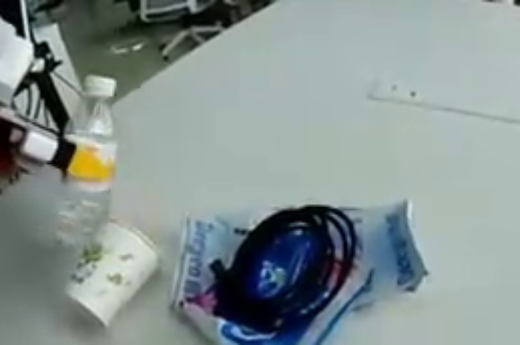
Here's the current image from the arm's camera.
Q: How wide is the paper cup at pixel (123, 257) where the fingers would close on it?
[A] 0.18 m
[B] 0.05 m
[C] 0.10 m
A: B
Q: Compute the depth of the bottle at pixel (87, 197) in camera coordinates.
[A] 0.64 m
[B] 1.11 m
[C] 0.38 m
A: C
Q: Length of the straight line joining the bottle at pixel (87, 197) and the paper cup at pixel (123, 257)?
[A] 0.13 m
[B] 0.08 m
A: B
